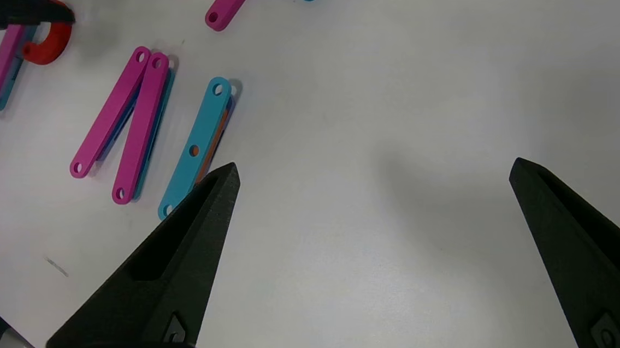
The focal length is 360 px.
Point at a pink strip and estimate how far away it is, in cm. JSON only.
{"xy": [159, 66], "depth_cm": 29.7}
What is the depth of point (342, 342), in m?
0.23
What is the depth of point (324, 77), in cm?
25.6
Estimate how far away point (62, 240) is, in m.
0.32
